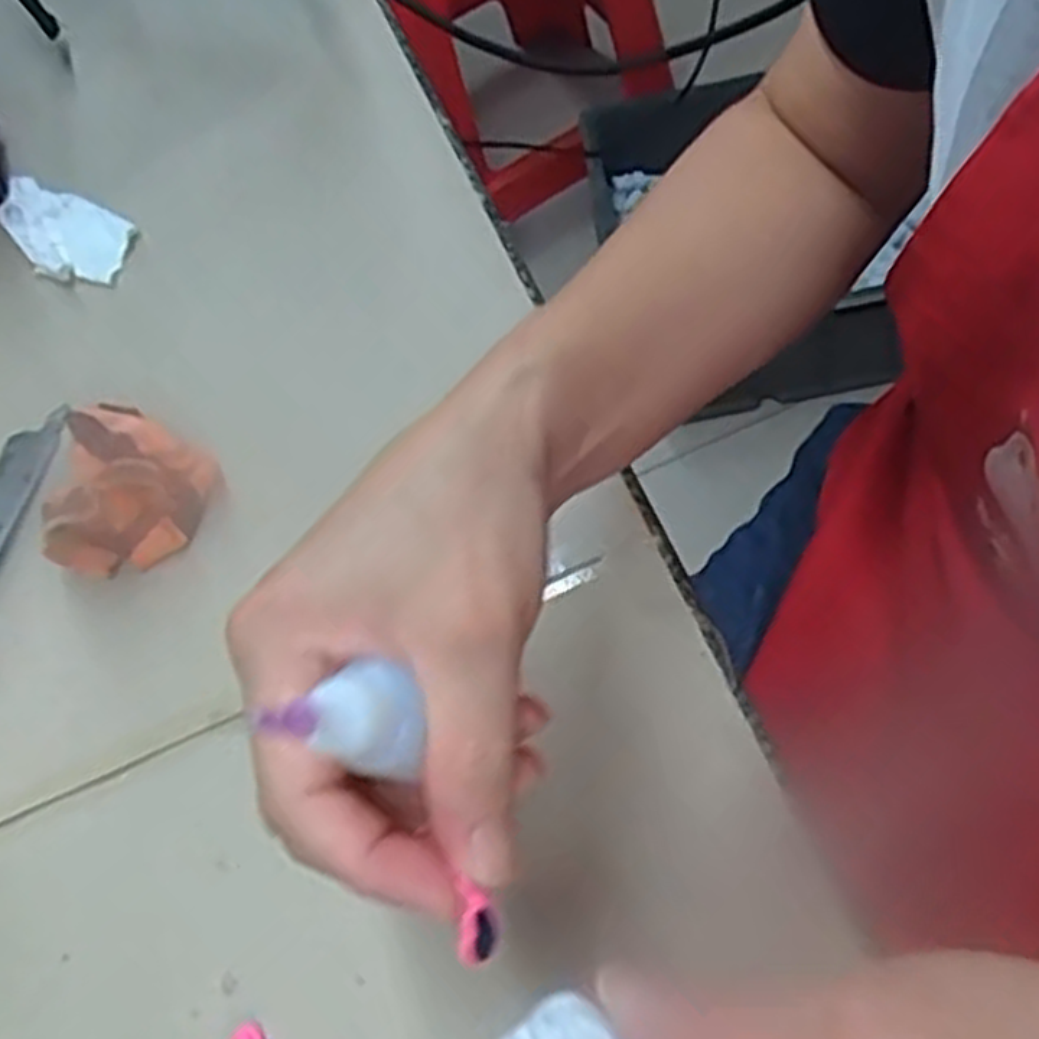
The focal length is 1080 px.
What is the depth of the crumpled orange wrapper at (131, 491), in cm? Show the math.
Edges: (51, 491), (220, 490)
Physical size ≈ 6.3 cm
Apparent size = √((220 - 51)² + (491 - 490)²) = 169 px
Distance from the camera = focal length · physical size / apparent size = 1080 · 6.3 / 169 = 40.3 cm
